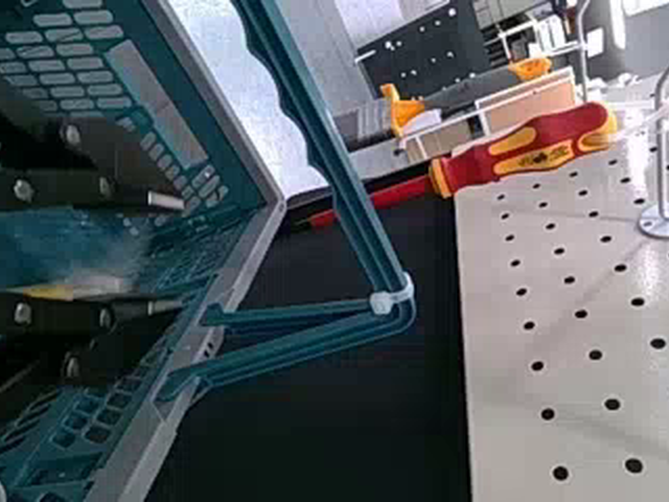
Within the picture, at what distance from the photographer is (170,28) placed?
276 mm

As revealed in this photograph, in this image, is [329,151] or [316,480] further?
[316,480]

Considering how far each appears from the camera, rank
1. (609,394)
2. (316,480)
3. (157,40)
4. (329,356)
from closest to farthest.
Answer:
1. (609,394)
2. (316,480)
3. (157,40)
4. (329,356)

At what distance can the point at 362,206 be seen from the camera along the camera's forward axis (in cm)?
15.6

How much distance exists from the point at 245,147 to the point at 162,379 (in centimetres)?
16.5

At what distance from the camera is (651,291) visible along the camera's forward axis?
9.08 inches

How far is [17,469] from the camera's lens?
0.702 feet

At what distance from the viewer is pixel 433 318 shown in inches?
12.42

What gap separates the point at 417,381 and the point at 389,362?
0.091 ft

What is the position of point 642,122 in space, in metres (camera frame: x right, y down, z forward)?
(0.155, -0.065, 0.216)

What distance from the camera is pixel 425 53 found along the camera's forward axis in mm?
3492

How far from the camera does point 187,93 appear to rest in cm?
29.7

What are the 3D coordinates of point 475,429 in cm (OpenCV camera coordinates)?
(7.1, 9.0, 22.1)

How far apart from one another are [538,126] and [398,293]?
0.132m

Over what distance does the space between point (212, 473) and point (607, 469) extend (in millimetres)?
234

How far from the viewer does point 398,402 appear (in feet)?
0.900

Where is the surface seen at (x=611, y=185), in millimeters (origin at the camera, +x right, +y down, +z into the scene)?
(199, -48, 310)

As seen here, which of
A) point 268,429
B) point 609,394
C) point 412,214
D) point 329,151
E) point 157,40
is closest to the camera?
point 329,151

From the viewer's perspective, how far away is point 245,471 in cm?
28.8

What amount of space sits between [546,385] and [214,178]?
0.257 metres

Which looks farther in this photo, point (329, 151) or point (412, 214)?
point (412, 214)

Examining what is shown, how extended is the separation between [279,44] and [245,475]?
10.07 inches

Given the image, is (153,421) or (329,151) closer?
(329,151)
